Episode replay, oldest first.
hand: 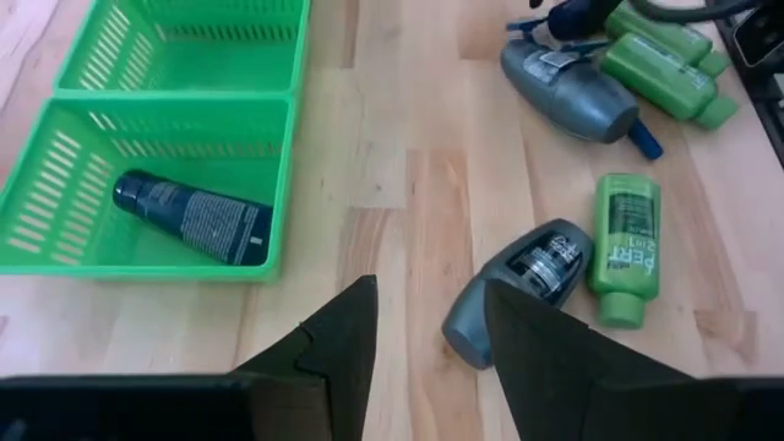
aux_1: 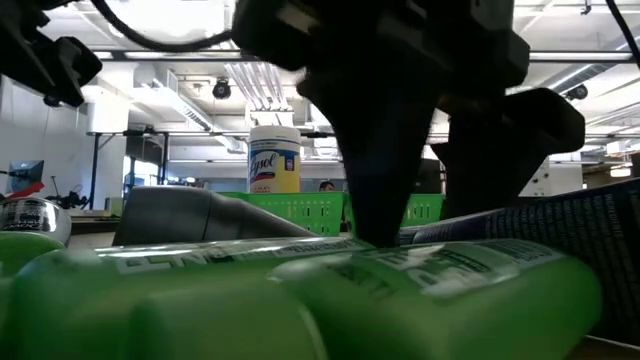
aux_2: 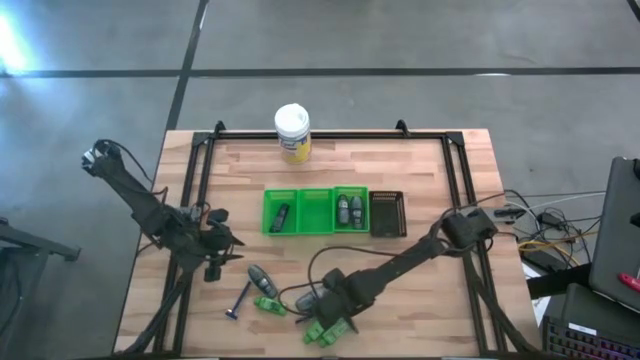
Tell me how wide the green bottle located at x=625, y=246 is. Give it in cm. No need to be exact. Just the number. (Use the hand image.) 4
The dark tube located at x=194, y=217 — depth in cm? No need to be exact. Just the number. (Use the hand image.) 23
